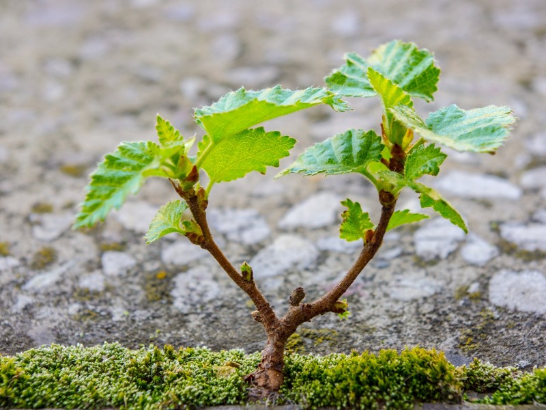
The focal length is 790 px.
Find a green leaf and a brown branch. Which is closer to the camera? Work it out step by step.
Green leaf: pixel (260, 107), depth: about 16.4 cm
Brown branch: pixel (224, 262), depth: about 18.7 cm
Compare the depths: 16.4 < 18.7
Answer: green leaf
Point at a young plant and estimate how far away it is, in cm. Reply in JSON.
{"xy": [323, 157], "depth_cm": 18.5}
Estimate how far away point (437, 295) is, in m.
0.236
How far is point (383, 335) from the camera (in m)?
0.219
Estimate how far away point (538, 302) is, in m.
0.223
